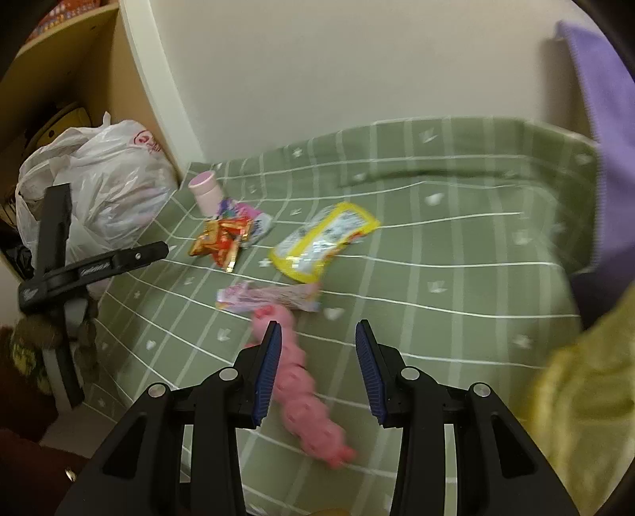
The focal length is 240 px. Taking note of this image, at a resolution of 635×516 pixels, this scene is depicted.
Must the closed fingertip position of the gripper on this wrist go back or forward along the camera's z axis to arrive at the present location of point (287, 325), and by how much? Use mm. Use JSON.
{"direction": "forward", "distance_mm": 71}

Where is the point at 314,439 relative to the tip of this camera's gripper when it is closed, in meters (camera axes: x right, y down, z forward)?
(-0.003, 0.076, 0.003)

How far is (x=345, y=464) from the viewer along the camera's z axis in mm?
137

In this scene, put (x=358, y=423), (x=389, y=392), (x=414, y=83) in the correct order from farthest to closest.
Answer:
(x=414, y=83)
(x=358, y=423)
(x=389, y=392)

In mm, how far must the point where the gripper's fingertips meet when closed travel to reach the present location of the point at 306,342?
91

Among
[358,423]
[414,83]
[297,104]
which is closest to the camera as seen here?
[358,423]

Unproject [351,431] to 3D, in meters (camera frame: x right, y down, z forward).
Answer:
(0.026, 0.123, 0.155)

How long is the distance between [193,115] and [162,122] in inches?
2.42

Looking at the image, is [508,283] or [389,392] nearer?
[389,392]

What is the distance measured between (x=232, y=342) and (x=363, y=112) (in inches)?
12.41

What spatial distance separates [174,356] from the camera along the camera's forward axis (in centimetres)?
22.8

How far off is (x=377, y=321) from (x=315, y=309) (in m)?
0.061

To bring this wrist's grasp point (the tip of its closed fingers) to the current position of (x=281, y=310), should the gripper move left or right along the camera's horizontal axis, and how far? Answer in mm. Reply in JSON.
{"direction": "left", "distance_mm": 31}

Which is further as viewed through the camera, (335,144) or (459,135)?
(335,144)

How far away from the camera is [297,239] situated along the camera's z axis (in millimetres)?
280

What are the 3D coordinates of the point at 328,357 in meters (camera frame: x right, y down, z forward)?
(0.009, 0.076, 0.200)

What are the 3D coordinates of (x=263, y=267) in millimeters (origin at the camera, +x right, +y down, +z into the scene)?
(-66, -2, 291)

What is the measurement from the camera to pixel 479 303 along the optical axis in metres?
0.194

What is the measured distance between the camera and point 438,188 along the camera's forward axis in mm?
243

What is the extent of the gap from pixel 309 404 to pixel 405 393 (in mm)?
106

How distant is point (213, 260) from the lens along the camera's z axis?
12.47 inches

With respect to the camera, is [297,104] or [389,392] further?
[297,104]

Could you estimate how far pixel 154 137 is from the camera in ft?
1.045

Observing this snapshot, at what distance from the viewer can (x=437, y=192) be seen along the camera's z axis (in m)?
0.243

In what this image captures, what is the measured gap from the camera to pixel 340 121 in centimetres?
28.4

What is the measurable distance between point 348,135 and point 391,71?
106 millimetres

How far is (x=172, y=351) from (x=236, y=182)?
1.005ft
